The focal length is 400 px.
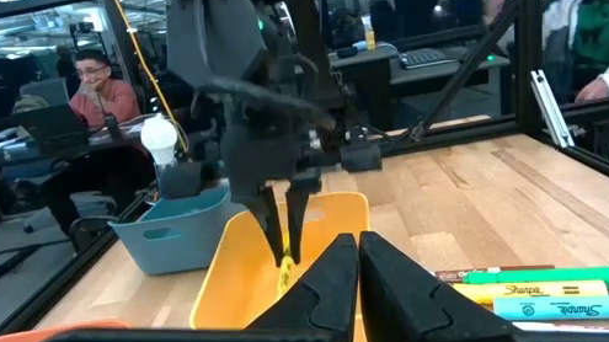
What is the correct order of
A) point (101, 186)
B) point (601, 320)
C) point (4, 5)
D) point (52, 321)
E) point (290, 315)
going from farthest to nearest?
point (4, 5)
point (101, 186)
point (52, 321)
point (601, 320)
point (290, 315)

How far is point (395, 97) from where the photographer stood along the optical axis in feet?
4.075

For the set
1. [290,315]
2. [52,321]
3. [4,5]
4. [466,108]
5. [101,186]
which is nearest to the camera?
[290,315]

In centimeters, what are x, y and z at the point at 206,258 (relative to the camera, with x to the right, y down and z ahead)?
(-11.9, 10.7, 48.5)

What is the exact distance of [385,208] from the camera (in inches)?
21.88

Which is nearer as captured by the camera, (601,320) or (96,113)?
(601,320)

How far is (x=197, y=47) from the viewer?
0.839ft

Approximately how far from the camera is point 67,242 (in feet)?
9.719

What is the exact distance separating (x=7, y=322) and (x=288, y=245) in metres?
0.319

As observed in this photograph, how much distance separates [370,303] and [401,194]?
52.1 cm

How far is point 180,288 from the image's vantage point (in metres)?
0.464

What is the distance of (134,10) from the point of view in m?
3.476

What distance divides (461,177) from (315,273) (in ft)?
1.913

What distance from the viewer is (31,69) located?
355.3 cm

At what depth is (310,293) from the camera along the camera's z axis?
0.225 ft

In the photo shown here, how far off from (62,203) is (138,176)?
486 millimetres

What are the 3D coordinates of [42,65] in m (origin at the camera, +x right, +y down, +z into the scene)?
(-2.269, -0.910, 3.547)

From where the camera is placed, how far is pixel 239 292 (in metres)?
0.373

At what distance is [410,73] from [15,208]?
12.428ft

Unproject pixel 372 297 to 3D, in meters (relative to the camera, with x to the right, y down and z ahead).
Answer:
(0.015, 0.028, 0.086)

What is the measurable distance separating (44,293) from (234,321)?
0.947 feet

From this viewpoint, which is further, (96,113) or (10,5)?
(10,5)

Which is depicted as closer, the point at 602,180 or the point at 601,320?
the point at 601,320
